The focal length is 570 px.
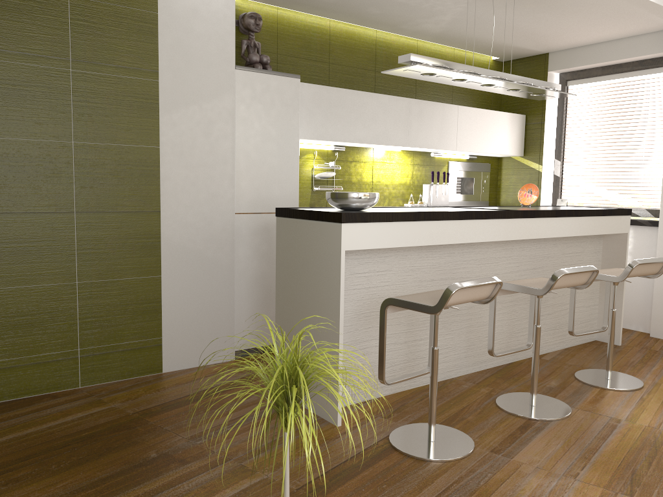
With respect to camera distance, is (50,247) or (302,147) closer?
(50,247)

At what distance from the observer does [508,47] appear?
18.6ft

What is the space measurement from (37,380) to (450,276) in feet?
8.56

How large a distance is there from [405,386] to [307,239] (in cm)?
117

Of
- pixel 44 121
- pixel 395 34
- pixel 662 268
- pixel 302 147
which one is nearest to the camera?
pixel 44 121

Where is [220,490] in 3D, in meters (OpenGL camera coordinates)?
(-0.46, -1.01, -2.39)

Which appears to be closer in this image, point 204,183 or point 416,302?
point 416,302

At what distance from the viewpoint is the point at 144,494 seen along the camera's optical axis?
7.68ft

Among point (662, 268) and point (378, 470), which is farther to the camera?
point (662, 268)

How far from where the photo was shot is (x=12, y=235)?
10.6ft

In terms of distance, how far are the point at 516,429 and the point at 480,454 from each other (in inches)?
16.0

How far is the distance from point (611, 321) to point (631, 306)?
5.74 ft

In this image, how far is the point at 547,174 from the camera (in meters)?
6.05

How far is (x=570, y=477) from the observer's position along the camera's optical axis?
2.55 metres

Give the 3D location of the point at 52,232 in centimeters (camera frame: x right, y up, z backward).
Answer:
(-164, 9, -336)

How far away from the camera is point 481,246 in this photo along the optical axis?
391 cm

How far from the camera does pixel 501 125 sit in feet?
19.3

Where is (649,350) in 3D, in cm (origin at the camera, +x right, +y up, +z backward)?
(256, -82, -463)

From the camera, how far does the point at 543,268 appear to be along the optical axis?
4.36 metres

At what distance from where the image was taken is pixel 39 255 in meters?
3.34

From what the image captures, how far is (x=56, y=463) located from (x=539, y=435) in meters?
2.35

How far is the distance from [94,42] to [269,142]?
4.26 ft

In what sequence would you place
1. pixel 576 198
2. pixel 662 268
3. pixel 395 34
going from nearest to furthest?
pixel 662 268
pixel 395 34
pixel 576 198
